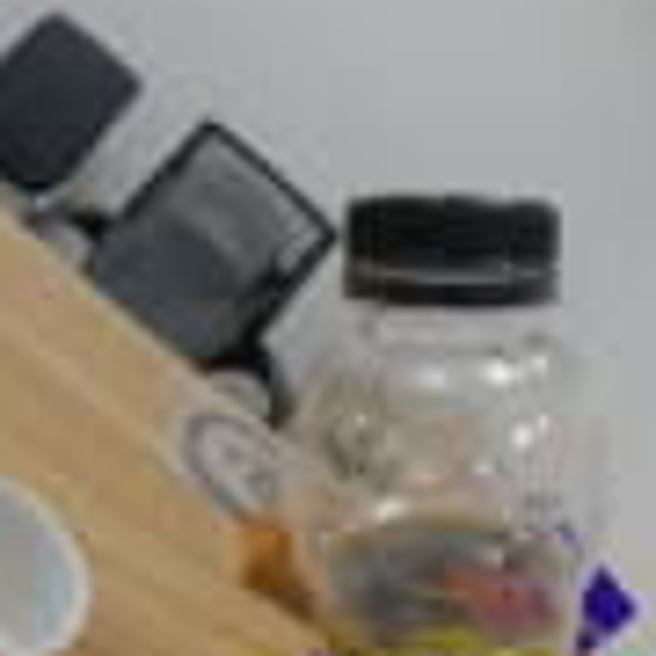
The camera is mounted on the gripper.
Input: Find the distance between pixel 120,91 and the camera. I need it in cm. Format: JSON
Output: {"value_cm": 139}
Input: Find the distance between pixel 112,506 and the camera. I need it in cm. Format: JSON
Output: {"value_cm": 43}
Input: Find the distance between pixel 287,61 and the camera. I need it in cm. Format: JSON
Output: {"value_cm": 158}
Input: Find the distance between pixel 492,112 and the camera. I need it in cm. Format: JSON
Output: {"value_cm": 165}
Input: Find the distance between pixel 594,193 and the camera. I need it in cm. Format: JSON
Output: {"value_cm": 173}
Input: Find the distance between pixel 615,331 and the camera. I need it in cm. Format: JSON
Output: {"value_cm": 146}
